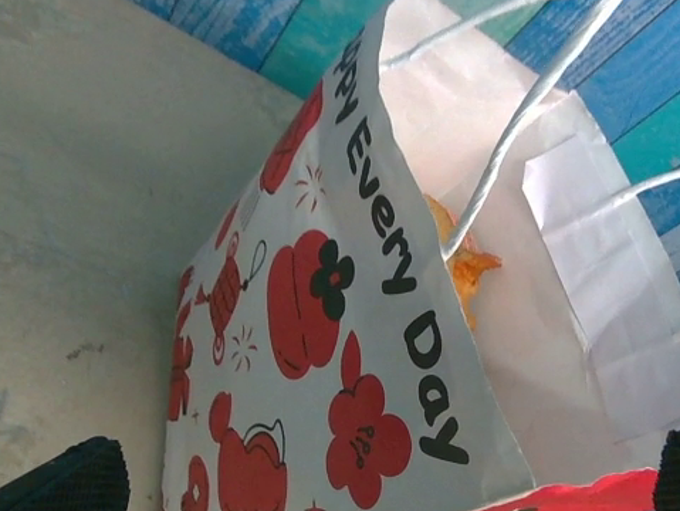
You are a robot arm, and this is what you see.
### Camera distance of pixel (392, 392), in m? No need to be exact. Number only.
0.16

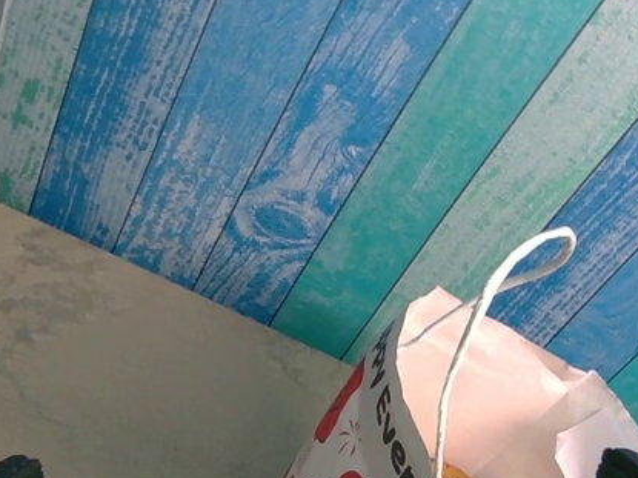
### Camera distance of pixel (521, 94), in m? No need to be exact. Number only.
0.55

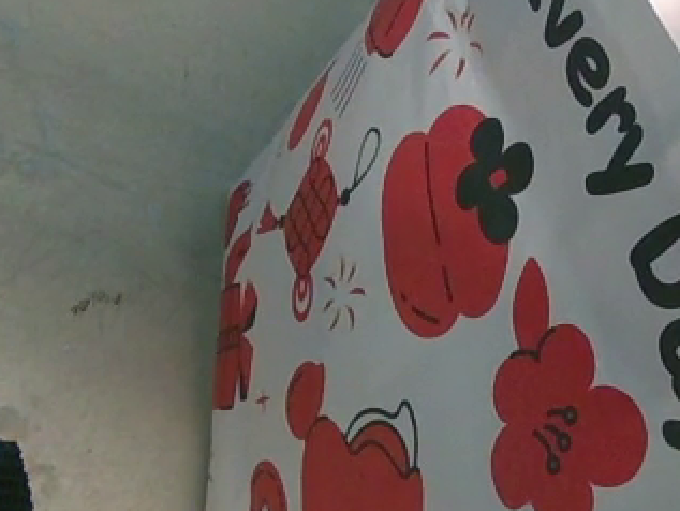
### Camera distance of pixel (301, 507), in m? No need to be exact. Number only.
0.25

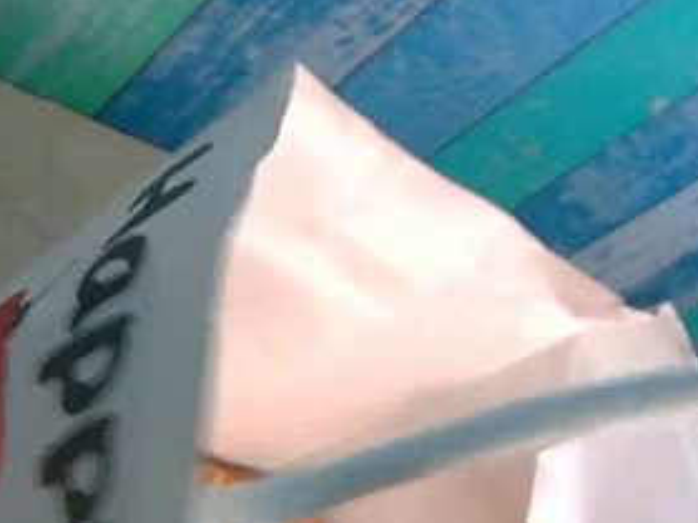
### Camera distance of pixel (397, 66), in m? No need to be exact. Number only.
0.54

